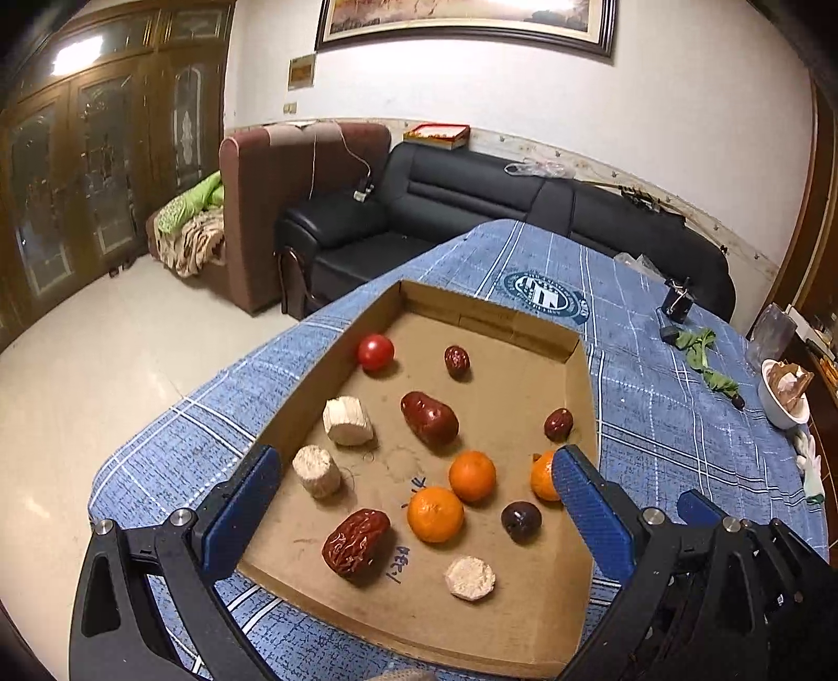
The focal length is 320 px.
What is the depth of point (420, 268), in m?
0.43
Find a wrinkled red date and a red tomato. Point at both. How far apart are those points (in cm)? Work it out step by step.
Wrinkled red date: pixel (350, 547), depth ≈ 14.1 cm
Red tomato: pixel (376, 351), depth ≈ 26.4 cm
Offset across the image ≈ 10.0 cm
Depth offset = 26.4 − 14.1 = 12.3 cm
Total distance = √(offset across the image² + depth offset²) = √(10.0² + 12.3²) = 15.9 cm
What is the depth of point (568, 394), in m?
0.28
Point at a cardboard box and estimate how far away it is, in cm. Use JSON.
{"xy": [528, 362], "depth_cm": 31.5}
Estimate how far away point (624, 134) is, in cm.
101.8
